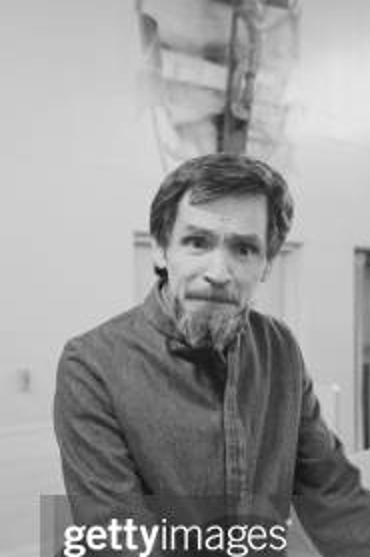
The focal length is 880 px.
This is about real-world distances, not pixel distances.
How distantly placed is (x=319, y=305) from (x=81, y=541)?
4284mm

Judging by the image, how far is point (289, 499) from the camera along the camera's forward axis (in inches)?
51.5

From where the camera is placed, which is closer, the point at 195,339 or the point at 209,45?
the point at 195,339

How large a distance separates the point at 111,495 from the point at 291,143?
4.17m

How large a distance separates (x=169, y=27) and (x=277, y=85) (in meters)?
0.86

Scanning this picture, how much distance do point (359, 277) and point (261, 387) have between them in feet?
15.5

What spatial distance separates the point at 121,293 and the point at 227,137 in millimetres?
1030

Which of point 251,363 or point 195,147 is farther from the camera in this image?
point 195,147

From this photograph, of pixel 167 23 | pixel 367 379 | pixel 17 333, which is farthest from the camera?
pixel 367 379

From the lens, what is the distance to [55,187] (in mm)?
3804

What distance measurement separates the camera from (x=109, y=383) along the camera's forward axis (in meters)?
1.17

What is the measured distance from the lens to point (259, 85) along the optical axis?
484 cm

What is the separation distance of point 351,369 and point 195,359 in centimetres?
442

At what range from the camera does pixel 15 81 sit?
12.0 feet

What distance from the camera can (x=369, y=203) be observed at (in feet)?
19.0

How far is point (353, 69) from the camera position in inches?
220

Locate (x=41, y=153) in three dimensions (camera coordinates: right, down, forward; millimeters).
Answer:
(-611, -526, 3744)

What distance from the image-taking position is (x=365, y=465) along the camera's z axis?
3206 millimetres

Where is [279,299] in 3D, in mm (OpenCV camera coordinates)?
(553, 129, 5247)

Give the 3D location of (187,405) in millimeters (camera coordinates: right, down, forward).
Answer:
(3, 177, 1214)

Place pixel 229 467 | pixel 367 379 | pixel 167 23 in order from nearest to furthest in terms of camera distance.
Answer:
pixel 229 467
pixel 167 23
pixel 367 379

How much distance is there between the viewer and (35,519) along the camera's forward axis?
224cm

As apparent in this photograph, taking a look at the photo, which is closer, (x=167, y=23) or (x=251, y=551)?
(x=251, y=551)
